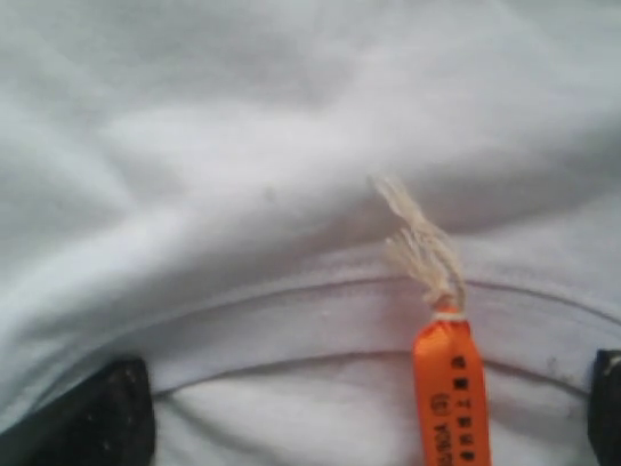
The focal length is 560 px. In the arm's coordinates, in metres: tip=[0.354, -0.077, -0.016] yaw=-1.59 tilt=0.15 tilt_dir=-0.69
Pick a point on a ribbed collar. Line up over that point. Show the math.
Ribbed collar: at (287, 342)
Going straight down, the gripper lands at: (368, 384)
Offset right in the image ≈ -0.017 m
Offset up in the image ≈ 0.011 m
Image right, in the arm's axes = (cos(yaw), sin(yaw)) = (cos(-1.59), sin(-1.59)) = (-0.019, -1.000)
Image up, in the arm's axes = (-sin(yaw), cos(yaw)) = (1.000, -0.019)
Move = offset right × image right + offset up × image up = -0.017 × (-0.019, -1.000) + 0.011 × (1.000, -0.019) = (0.011, 0.017) m
Target = tip + move = (0.354, -0.077) + (0.011, 0.017) = (0.365, -0.060) m
Distance to move = √(0.011² + 0.017²) = 0.02025 m
Lined up before moving (within 0.02 m)? 0.02025 ≥ 0.02, so no
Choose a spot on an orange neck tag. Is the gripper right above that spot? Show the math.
Orange neck tag: at (453, 412)
Going straight down, the gripper lands at: (368, 384)
Offset right in the image ≈ 0.016 m
Offset up in the image ≈ 0.000 m
Image right, in the arm's axes = (cos(yaw), sin(yaw)) = (cos(-1.59), sin(-1.59)) = (-0.019, -1.000)
Image up, in the arm's axes = (-sin(yaw), cos(yaw)) = (1.000, -0.019)
Move = offset right × image right + offset up × image up = 0.016 × (-0.019, -1.000) + 0.000 × (1.000, -0.019) = (0.000, -0.016) m
Target = tip + move = (0.354, -0.077) + (0.000, -0.016) = (0.354, -0.093) m
Distance to move = √(0.000² + (-0.016)²) = 0.016 m
Lined up (within 0.02 m)? 0.016 < 0.02, so yes
